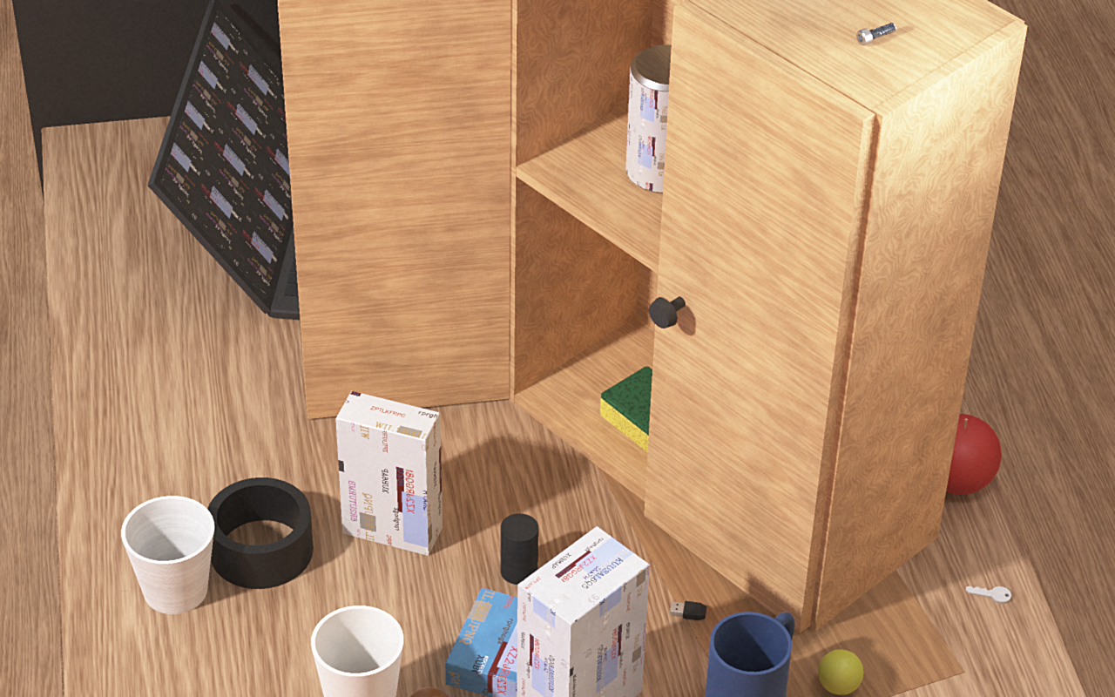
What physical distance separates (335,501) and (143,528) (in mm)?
199

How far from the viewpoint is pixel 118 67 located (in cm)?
278.4

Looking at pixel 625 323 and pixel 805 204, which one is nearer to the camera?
pixel 805 204

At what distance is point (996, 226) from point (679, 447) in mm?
1990

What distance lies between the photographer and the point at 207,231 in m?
2.541

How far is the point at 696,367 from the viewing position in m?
2.219

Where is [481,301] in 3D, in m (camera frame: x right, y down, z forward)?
(-0.072, -0.044, 2.421)

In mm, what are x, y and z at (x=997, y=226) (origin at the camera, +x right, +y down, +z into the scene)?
(722, -201, 4175)

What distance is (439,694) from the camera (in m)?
2.193

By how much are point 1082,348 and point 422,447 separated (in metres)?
1.939

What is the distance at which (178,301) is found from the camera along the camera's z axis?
2.616 m

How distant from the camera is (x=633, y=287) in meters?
2.560

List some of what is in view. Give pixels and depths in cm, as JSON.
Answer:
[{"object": "box", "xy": [584, 622], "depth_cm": 210.2}, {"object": "ball", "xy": [841, 672], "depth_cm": 222.5}]

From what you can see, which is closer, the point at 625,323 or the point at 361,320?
the point at 361,320

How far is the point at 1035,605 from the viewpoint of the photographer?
7.656 feet

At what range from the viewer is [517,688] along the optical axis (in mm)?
2210

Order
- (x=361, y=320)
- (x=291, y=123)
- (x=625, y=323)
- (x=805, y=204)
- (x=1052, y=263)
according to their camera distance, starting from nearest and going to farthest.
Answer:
1. (x=805, y=204)
2. (x=291, y=123)
3. (x=361, y=320)
4. (x=625, y=323)
5. (x=1052, y=263)

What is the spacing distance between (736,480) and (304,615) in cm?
41.1
